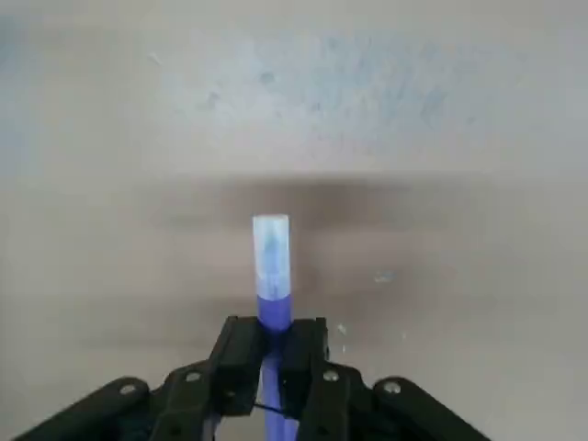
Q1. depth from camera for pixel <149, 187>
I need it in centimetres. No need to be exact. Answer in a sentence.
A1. I'd estimate 21 centimetres.

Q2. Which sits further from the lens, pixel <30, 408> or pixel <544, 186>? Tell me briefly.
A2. Pixel <30, 408>, by depth.

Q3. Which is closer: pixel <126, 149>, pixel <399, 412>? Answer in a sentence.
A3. That would be pixel <399, 412>.

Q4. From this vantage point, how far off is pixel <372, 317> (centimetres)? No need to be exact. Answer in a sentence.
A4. Its depth is about 22 centimetres.

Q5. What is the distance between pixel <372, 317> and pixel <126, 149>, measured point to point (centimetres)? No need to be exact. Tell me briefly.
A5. Close to 18 centimetres.

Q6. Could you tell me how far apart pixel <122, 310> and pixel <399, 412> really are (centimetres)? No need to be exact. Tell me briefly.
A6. roughly 19 centimetres

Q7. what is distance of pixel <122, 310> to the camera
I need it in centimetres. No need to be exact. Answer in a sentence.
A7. That's 22 centimetres.

